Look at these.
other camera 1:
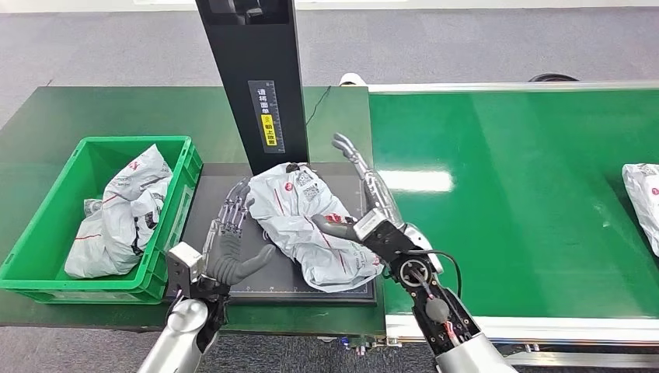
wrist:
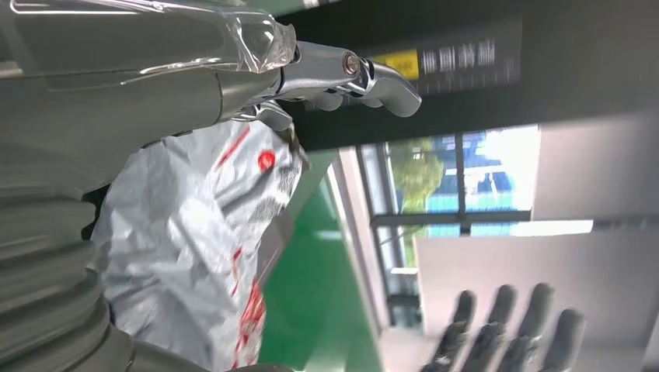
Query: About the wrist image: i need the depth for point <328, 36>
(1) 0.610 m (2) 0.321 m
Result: (2) 0.321 m
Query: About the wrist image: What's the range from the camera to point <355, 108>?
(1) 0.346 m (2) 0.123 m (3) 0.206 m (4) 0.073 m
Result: (1) 0.346 m
